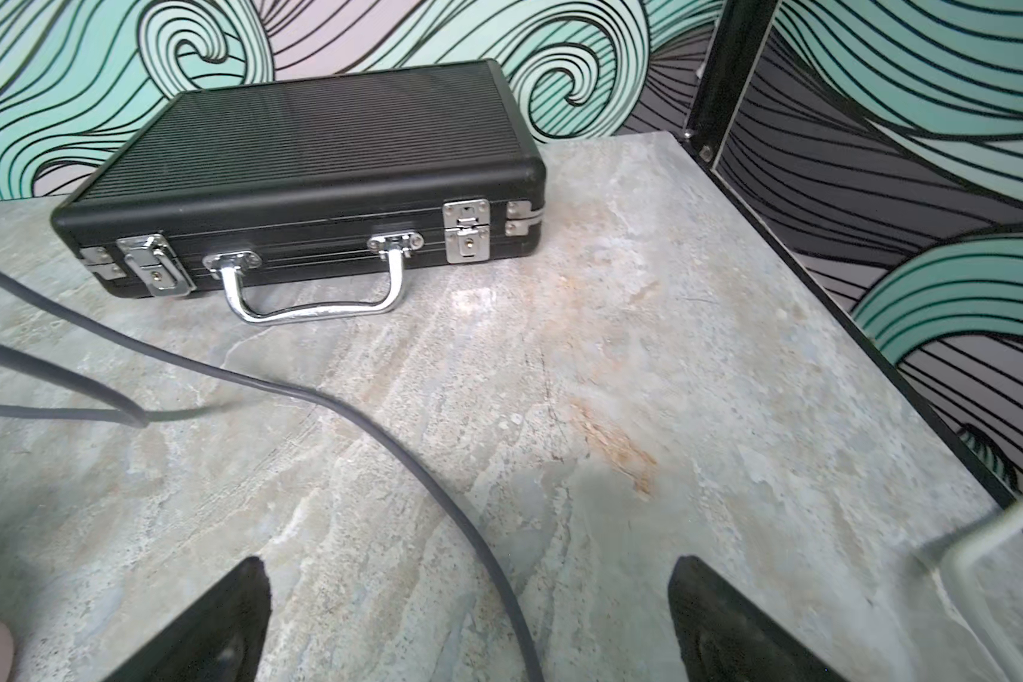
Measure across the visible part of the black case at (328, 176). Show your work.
Actual span ≈ 29.5 cm
Opposite edges: (59, 205), (538, 154)
Span in pixels = sqrt((538 - 59)^2 + (205 - 154)^2) = 482 px
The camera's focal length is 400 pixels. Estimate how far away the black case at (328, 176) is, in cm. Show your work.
Distance = focal length * actual span / span in pixels = 400 * 29.5 / 482 = 24.5 cm
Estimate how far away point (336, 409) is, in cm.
21.4
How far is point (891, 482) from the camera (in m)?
0.187
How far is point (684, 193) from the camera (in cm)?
34.7
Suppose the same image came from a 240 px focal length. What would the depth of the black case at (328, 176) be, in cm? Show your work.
Distance = focal length * actual span / span in pixels = 240 * 29.5 / 482 = 14.7 cm
